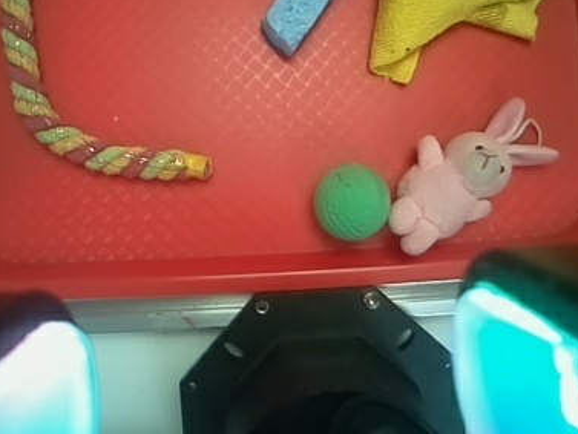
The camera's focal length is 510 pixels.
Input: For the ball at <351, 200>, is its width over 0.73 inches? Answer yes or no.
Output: yes
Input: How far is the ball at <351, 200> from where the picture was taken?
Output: About 25.5 centimetres.
